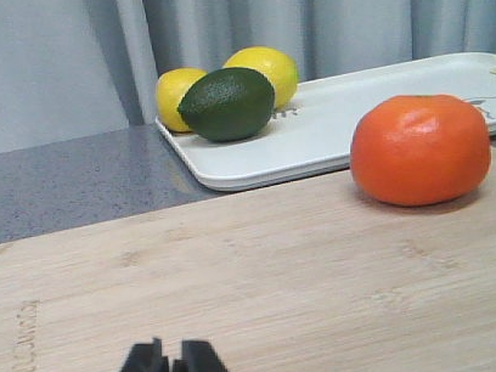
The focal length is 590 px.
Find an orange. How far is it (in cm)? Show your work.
Position in the image: (418, 147)
Endpoints: (420, 96), (420, 204)
Size in the image = 204 − 96 = 108 px
True size ≈ 5.7 cm
Depth = focal length × true size / size in the image = 590 × 5.7 / 108 = 31.1 cm
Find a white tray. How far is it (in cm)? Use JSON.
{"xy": [305, 140], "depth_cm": 51.2}
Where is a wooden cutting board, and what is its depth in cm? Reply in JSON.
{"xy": [392, 332], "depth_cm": 22.6}
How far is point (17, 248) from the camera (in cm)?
35.7
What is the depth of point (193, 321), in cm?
25.3
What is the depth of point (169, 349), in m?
0.24
